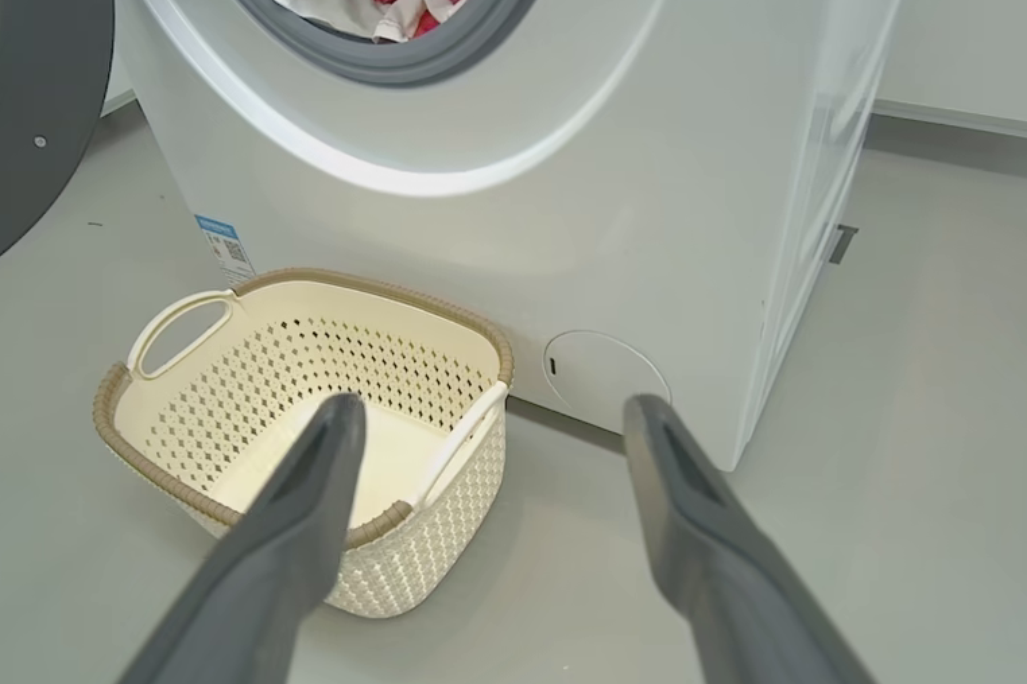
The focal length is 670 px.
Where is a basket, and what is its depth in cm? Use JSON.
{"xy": [112, 409], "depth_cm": 48.0}
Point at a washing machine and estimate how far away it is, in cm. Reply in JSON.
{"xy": [550, 181], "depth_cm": 43.5}
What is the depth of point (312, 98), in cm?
52.1
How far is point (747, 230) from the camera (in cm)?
39.1
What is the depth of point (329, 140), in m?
0.54
